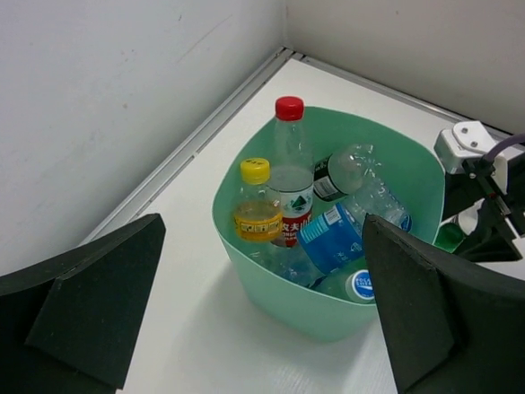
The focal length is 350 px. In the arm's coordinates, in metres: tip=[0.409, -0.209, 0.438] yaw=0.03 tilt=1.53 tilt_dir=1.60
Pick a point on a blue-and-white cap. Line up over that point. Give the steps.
Blue-and-white cap: pixel (362, 283)
Where the gripper would land: (285, 379)
Gap right in the image ≈ 0.080 m
Gap up in the image ≈ 0.049 m
Image right, in the arm's axes = (cos(yaw), sin(yaw)) = (cos(0.03), sin(0.03)) = (1.000, 0.030)
Image up, in the arm's axes = (-sin(yaw), cos(yaw)) = (-0.030, 1.000)
Move = gap right * image right + gap up * image up = 0.080 * (1.000, 0.030) + 0.049 * (-0.030, 1.000) = (0.079, 0.051) m
Target = tip + move = (0.409, -0.209) + (0.079, 0.051) = (0.488, -0.158) m
Length of the move = sqrt(0.079^2 + 0.051^2) = 0.094 m
Lined up before the move (within 0.02 m)? 0.094 >= 0.02, so no
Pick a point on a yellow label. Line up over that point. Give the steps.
Yellow label: pixel (258, 226)
Where the gripper would land: (285, 379)
Gap right in the image ≈ -0.022 m
Gap up in the image ≈ 0.123 m
Image right, in the arm's axes = (cos(yaw), sin(yaw)) = (cos(0.03), sin(0.03)) = (1.000, 0.030)
Image up, in the arm's axes = (-sin(yaw), cos(yaw)) = (-0.030, 1.000)
Move = gap right * image right + gap up * image up = -0.022 * (1.000, 0.030) + 0.123 * (-0.030, 1.000) = (-0.026, 0.122) m
Target = tip + move = (0.409, -0.209) + (-0.026, 0.122) = (0.383, -0.087) m
Length of the move = sqrt((-0.026)^2 + 0.122^2) = 0.125 m
Lined up before the move (within 0.02 m)? 0.125 >= 0.02, so no
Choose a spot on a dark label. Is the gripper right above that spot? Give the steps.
Dark label: pixel (345, 172)
Where the gripper would land: (285, 379)
Gap right in the image ≈ 0.083 m
Gap up in the image ≈ 0.184 m
Image right, in the arm's axes = (cos(yaw), sin(yaw)) = (cos(0.03), sin(0.03)) = (1.000, 0.030)
Image up, in the arm's axes = (-sin(yaw), cos(yaw)) = (-0.030, 1.000)
Move = gap right * image right + gap up * image up = 0.083 * (1.000, 0.030) + 0.184 * (-0.030, 1.000) = (0.077, 0.186) m
Target = tip + move = (0.409, -0.209) + (0.077, 0.186) = (0.486, -0.023) m
Length of the move = sqrt(0.077^2 + 0.186^2) = 0.201 m
Lined up (within 0.02 m)? 0.201 >= 0.02, so no
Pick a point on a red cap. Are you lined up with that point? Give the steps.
Red cap: pixel (290, 109)
Where the gripper would land: (285, 379)
Gap right in the image ≈ 0.018 m
Gap up in the image ≈ 0.216 m
Image right, in the arm's axes = (cos(yaw), sin(yaw)) = (cos(0.03), sin(0.03)) = (1.000, 0.030)
Image up, in the arm's axes = (-sin(yaw), cos(yaw)) = (-0.030, 1.000)
Move = gap right * image right + gap up * image up = 0.018 * (1.000, 0.030) + 0.216 * (-0.030, 1.000) = (0.012, 0.217) m
Target = tip + move = (0.409, -0.209) + (0.012, 0.217) = (0.421, 0.008) m
Length of the move = sqrt(0.012^2 + 0.217^2) = 0.217 m
Lined up (within 0.02 m)? 0.217 >= 0.02, so no
